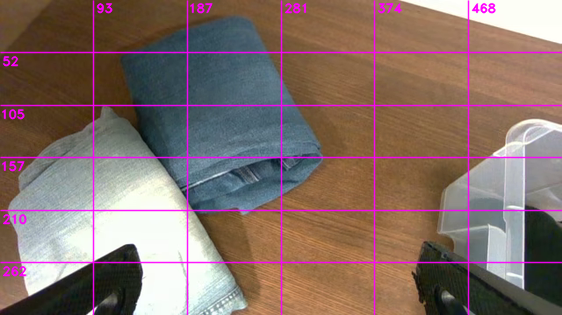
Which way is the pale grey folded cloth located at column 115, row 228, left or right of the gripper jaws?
Left
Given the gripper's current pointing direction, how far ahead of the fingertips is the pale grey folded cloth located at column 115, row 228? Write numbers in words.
Fifteen centimetres
